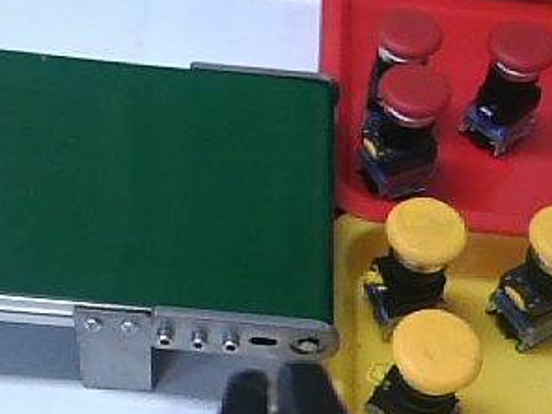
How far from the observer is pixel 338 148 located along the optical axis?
517 millimetres

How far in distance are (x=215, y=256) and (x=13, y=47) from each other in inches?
9.86

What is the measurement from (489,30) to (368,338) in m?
0.27

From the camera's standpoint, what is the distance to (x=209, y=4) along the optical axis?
0.62 metres

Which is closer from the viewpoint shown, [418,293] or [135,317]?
[135,317]

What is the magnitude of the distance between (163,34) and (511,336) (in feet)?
0.96

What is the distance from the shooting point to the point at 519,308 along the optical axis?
1.488 feet

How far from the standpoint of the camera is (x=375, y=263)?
17.91 inches

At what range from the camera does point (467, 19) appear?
634mm

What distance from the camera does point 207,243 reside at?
41.4cm

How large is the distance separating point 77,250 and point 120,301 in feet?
0.11

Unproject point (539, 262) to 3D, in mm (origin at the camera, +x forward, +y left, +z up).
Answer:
(430, -123, -26)

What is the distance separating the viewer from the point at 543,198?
54.0 cm

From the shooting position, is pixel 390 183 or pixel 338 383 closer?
pixel 338 383

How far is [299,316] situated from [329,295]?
0.72 inches

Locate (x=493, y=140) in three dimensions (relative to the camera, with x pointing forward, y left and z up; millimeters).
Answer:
(547, -129, 39)

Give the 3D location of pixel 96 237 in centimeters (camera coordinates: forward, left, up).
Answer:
(41.0, 8.0, -1.4)

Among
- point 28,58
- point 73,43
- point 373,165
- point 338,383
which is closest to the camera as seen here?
point 338,383

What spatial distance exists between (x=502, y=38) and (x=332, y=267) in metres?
0.18

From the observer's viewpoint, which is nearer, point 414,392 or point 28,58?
point 414,392

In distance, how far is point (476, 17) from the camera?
63.6 cm

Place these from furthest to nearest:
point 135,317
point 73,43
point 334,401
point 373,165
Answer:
point 73,43
point 373,165
point 135,317
point 334,401

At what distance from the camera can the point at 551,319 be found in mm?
457
